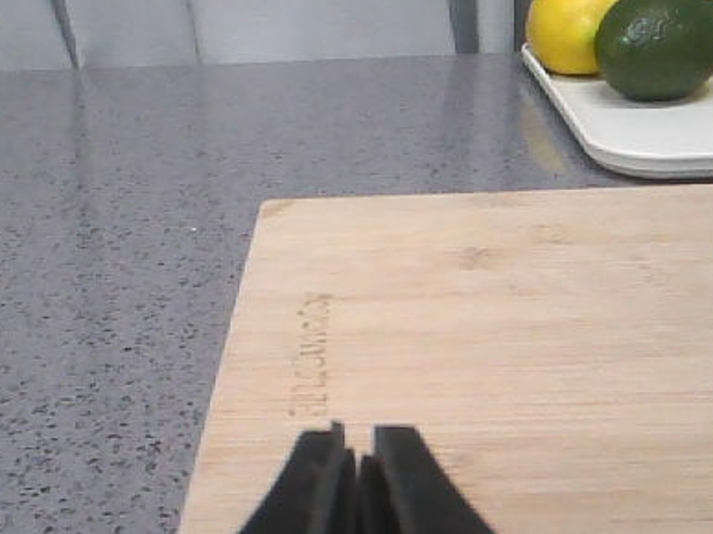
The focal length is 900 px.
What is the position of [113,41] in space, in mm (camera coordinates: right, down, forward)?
(-177, -164, 661)

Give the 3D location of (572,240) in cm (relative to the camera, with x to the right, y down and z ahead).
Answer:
(7.8, -1.0, 32.7)

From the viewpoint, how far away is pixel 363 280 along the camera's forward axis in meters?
0.30

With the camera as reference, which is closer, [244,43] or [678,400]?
[678,400]

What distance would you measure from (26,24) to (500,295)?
1.611 feet

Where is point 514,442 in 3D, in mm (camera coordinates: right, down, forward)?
(39, 43, 221)

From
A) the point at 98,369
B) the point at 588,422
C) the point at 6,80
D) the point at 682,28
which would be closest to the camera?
the point at 588,422

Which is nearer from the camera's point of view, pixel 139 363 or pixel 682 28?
pixel 139 363

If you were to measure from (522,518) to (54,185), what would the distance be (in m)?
0.33

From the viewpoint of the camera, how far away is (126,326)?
0.31 metres

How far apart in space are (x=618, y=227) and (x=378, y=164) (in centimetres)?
15.6

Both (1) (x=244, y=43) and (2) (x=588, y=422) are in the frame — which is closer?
(2) (x=588, y=422)

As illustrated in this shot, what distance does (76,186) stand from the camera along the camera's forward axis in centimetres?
44.5

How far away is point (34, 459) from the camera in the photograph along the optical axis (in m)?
0.25

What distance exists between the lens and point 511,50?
27.00 inches

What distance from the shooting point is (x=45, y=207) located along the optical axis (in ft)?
1.38

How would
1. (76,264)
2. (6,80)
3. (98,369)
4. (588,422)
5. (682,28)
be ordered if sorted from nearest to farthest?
1. (588,422)
2. (98,369)
3. (76,264)
4. (682,28)
5. (6,80)

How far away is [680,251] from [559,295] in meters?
0.06

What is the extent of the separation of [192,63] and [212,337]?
0.42 metres

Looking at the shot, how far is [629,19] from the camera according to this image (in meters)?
0.50

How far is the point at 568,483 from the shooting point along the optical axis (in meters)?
0.21

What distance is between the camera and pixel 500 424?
22.7 cm

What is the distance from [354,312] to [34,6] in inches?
18.49
